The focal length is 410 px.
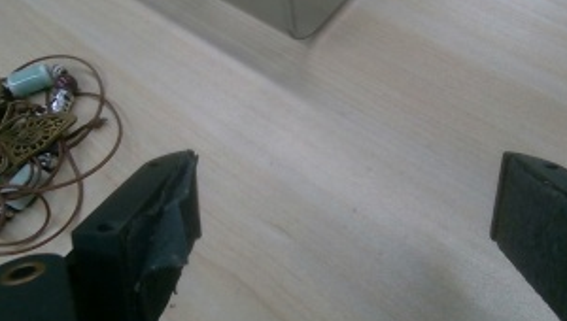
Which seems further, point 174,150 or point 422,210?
point 174,150

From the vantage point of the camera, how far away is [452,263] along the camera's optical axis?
0.125 metres

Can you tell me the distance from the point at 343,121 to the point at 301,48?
0.038 metres

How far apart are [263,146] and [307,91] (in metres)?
0.028

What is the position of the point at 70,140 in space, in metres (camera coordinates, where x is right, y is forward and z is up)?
(-0.080, 0.159, 0.008)

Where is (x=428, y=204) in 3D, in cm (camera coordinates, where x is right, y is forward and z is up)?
(4.8, 13.3, -1.5)

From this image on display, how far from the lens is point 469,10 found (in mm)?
164

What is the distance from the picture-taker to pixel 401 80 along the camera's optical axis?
0.154 metres

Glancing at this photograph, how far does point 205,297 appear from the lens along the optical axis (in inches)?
5.13

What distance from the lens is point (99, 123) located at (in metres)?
0.162

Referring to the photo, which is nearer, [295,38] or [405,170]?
[405,170]

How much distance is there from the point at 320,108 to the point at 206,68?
50 mm

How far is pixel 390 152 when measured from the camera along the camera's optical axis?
14.2 cm

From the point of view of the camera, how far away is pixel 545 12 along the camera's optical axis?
0.159m

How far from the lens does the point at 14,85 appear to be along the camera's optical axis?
16.7 cm

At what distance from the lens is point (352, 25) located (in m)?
0.167

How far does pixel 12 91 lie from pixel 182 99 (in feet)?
0.224

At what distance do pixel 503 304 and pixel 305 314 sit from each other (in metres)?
0.059

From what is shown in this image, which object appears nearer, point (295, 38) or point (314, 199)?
point (314, 199)

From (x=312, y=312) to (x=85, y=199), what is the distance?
89mm

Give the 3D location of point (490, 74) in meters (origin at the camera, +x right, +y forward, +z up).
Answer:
(0.079, 0.150, 0.033)
